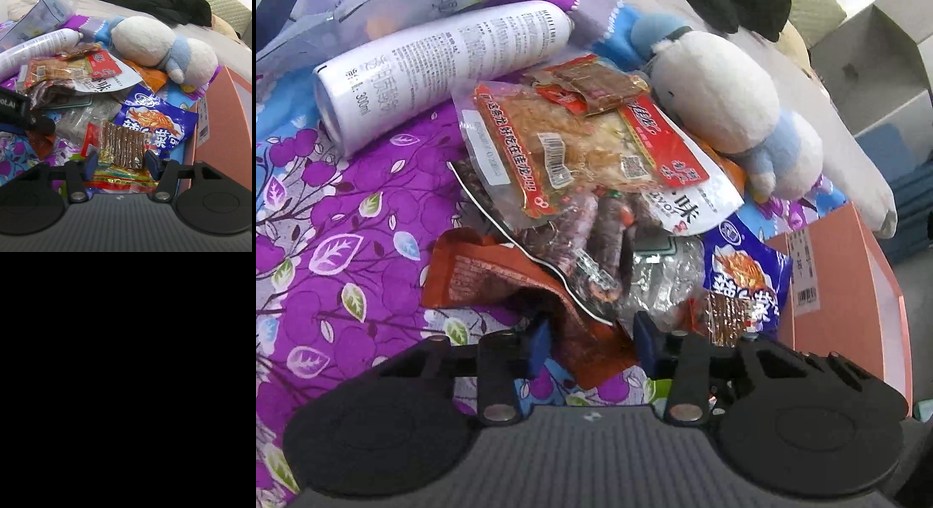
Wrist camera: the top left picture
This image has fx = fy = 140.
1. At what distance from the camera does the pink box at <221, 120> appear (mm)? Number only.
141
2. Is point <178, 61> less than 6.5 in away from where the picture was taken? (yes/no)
no
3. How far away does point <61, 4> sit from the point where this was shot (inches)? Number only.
8.6
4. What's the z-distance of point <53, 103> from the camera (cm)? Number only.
19.3
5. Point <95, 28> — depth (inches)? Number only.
11.8
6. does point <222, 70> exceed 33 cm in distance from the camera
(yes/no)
no
